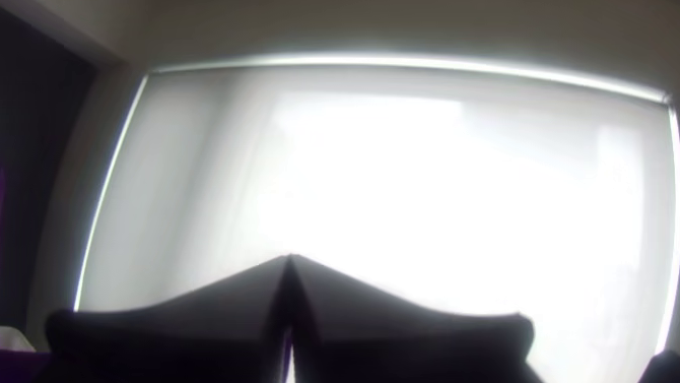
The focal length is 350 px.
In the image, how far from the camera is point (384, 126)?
0.864 metres

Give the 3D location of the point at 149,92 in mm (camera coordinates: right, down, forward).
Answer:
(-781, -408, 1250)

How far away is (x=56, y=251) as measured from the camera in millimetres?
1244

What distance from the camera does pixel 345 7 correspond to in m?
0.988

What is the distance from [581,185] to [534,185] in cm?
12.3

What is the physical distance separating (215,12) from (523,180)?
1.256 metres

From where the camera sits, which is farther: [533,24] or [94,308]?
[94,308]

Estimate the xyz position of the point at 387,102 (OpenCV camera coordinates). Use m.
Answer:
(0.125, -0.228, 0.877)

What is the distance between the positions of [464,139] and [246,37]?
0.813m

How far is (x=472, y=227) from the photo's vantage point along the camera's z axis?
2.401 ft

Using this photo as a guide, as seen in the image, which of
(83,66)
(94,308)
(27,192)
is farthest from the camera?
(83,66)

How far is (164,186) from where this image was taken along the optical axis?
1067 millimetres

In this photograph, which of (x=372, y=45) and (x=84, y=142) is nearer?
(x=372, y=45)

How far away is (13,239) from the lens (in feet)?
3.926

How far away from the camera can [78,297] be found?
1.107 metres

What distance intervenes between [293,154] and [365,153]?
0.200m

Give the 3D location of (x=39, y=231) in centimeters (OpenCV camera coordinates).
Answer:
(-158.6, 24.3, 134.1)

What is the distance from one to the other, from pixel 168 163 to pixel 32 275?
1.223 meters

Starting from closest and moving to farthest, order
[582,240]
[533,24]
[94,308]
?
[582,240] < [533,24] < [94,308]

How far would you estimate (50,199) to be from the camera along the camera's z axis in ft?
4.532

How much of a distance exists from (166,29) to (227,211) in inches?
39.16

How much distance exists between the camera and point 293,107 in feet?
3.181

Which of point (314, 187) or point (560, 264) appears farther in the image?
point (314, 187)
